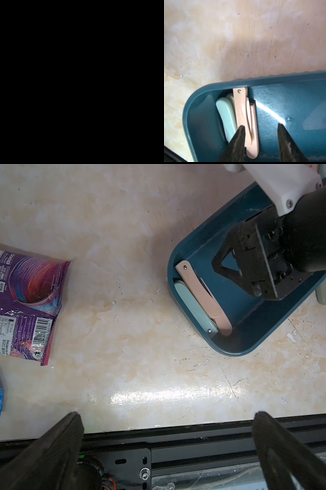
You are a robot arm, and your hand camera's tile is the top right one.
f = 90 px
- Any idea how far pixel 297,107 is from the pink fruit knife @ 241,106, in cm? No need to be exact. Number only.
= 9
- What depth would a depth sensor at the camera report for the green fruit knife @ 227,112, in cm? No need to be exact. Number only.
= 14
- I'd like the distance from the camera to the pink fruit knife @ 241,106. In cm, please. No need to be exact. Number only.
= 13
- How far back from the lens is pixel 304,87, in cm? No need to be exact. Number only.
= 12
- How much distance separates the camera from pixel 311,136, in cm? No need to be exact. Number only.
= 13
